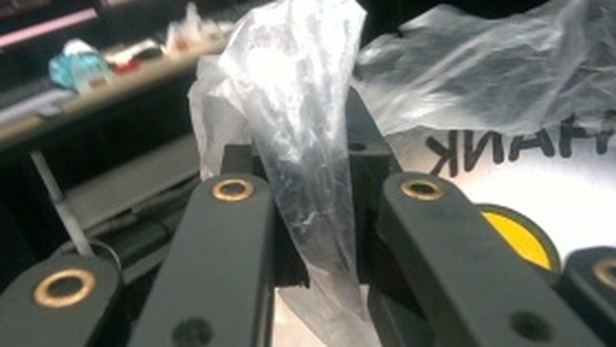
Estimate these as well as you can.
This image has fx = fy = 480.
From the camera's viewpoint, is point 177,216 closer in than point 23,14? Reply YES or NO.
NO
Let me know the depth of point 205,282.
0.06 meters
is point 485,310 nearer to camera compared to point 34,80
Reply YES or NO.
YES
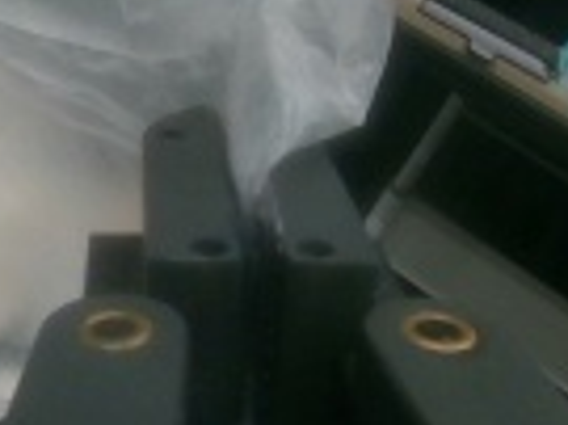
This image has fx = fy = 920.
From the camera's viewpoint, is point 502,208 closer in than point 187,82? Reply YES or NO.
NO
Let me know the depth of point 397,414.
0.07 meters
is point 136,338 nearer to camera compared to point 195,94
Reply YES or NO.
YES
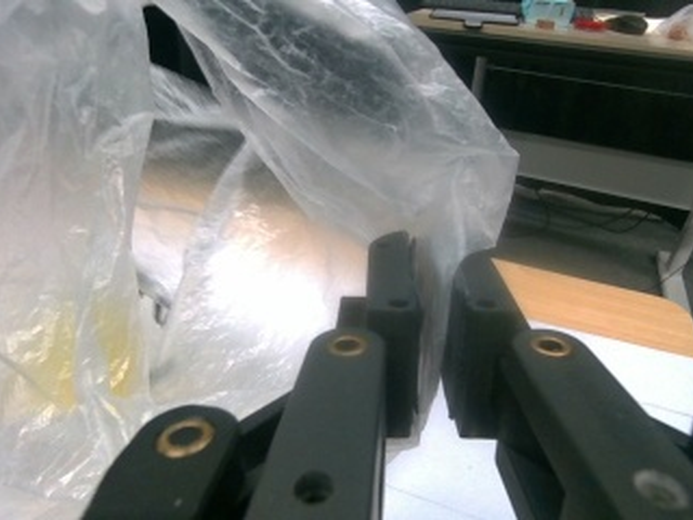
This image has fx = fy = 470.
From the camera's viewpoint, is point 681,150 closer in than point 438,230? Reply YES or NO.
NO
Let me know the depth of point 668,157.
1.37 meters
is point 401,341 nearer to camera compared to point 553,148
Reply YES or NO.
YES
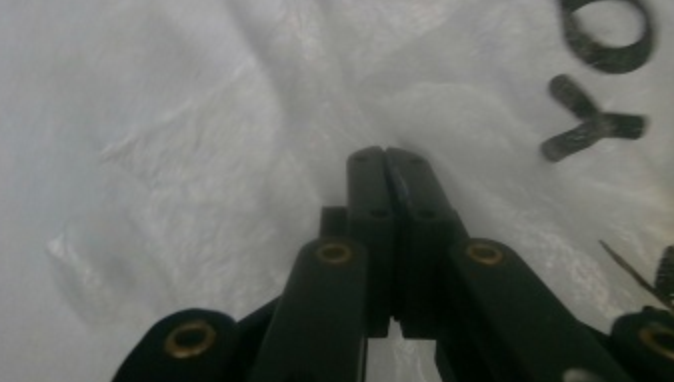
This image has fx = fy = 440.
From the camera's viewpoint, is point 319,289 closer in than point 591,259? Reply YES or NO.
YES
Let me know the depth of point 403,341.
0.09 meters
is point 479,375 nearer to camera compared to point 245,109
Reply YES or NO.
YES
